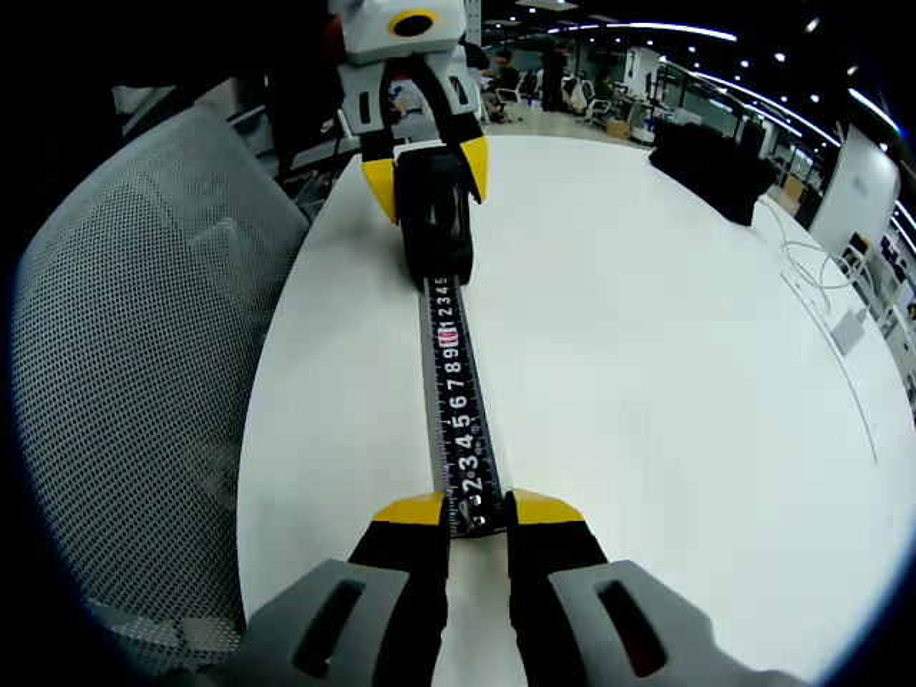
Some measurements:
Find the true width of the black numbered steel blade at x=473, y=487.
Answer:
25 mm
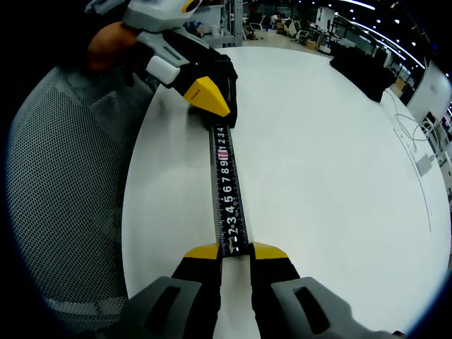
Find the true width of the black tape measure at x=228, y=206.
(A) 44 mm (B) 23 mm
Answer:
B
